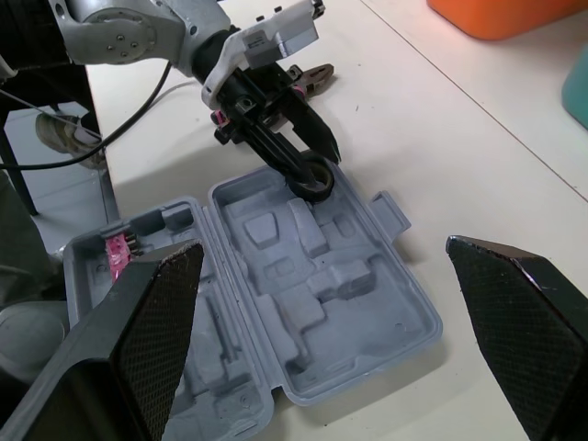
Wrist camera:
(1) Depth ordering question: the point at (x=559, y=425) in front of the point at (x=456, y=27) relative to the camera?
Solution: Yes.
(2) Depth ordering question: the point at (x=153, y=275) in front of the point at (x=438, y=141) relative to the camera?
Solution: Yes.
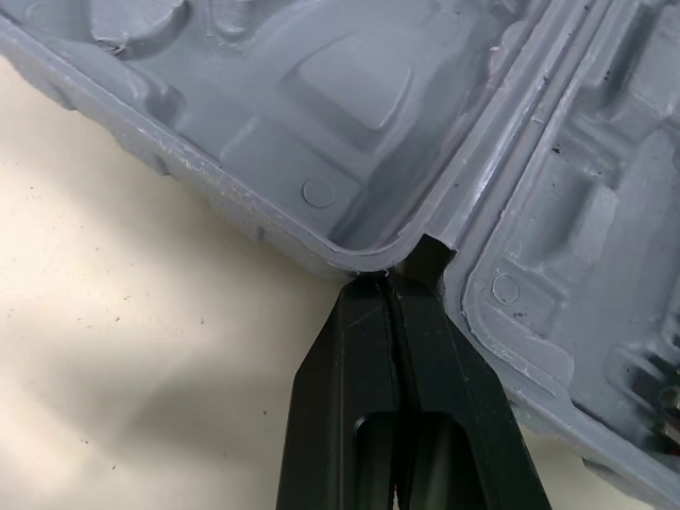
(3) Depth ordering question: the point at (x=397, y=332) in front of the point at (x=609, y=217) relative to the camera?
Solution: Yes.
